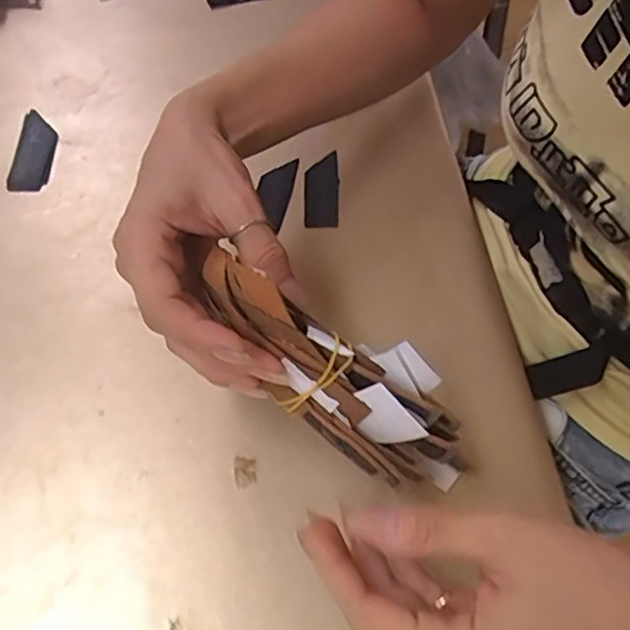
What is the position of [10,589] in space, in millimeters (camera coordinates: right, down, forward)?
(-149, 135, 309)

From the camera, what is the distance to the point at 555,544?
0.230 meters

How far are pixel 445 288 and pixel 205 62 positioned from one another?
26.8 cm

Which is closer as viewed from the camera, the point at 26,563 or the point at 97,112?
the point at 26,563

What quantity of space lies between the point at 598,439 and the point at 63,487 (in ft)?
1.102

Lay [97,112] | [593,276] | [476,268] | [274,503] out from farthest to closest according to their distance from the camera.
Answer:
[97,112]
[476,268]
[593,276]
[274,503]

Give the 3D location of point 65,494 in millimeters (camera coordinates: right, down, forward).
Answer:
(-132, 95, 334)

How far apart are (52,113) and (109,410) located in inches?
9.37

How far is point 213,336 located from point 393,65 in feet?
0.787

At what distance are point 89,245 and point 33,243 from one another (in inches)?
1.34

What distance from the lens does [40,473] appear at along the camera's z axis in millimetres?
338

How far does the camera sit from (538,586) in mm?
224

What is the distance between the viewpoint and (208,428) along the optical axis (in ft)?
1.157

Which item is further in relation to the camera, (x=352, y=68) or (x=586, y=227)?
(x=352, y=68)

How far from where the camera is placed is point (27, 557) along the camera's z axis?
0.317m

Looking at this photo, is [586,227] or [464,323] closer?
[586,227]

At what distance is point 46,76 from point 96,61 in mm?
39

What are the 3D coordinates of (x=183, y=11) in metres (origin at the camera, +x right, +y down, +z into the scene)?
(-0.109, -0.250, 0.519)

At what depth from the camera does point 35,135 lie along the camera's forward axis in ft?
1.458

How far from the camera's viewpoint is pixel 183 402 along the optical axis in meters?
0.361

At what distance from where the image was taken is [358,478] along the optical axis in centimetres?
33.7

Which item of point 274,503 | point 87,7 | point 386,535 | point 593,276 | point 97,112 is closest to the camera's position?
point 386,535

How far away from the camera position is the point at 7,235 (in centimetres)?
40.8
